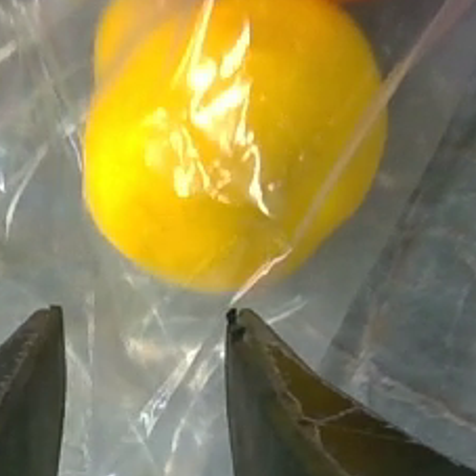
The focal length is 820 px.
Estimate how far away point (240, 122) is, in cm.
17.7
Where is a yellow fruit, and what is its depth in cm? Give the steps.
Pixel: (233, 139)
Endpoints: (84, 135), (384, 141)
Span in pixels = √((384 − 84)² + (141 − 135)²) = 300 px
Physical span ≈ 7.0 cm
Distance = focal length × physical span ÷ span in pixels = 820 × 7.0 ÷ 300 = 19.1 cm
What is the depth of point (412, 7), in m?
0.220
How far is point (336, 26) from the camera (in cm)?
18.2
